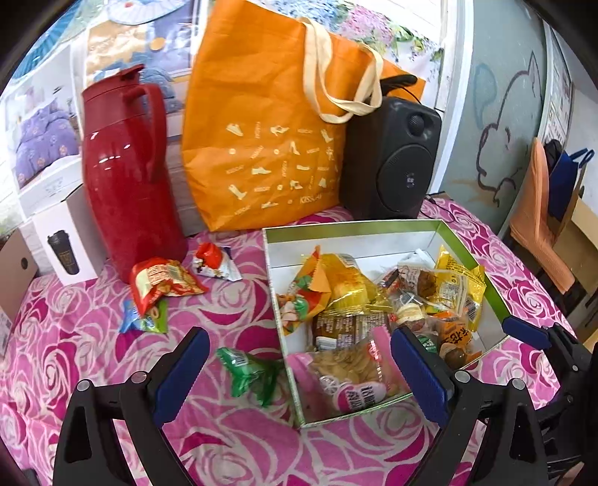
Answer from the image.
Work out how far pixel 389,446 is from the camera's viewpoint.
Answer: That's 155 millimeters.
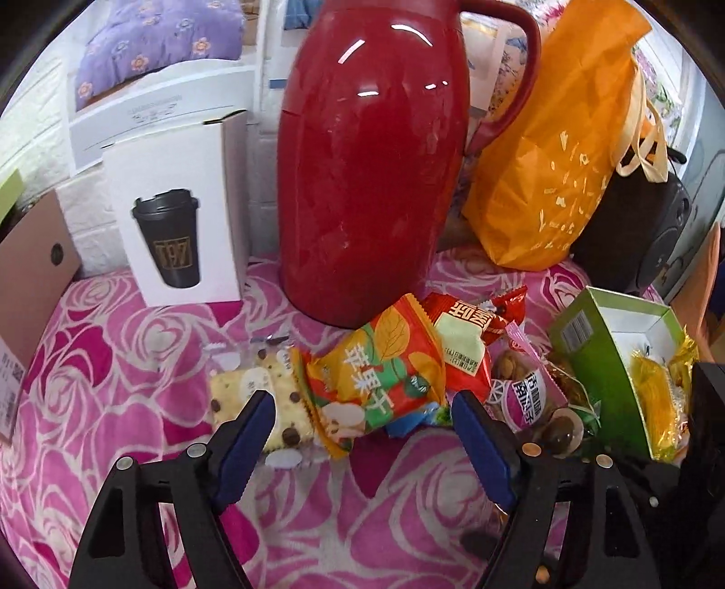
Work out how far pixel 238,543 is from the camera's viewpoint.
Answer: That's 103 millimeters.
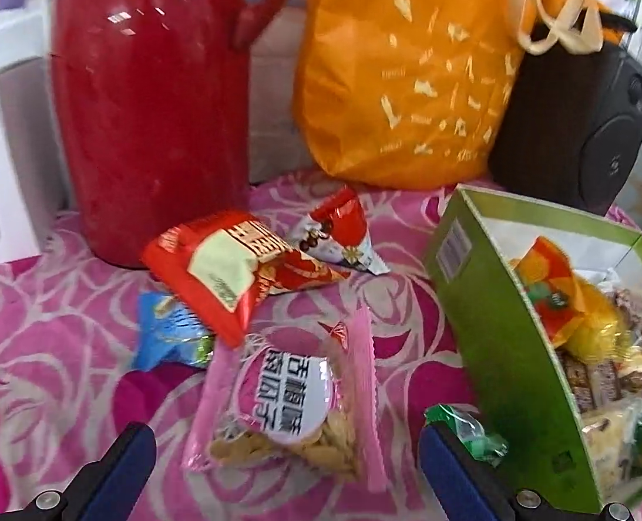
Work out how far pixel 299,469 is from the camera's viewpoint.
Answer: That's 143 millimeters.
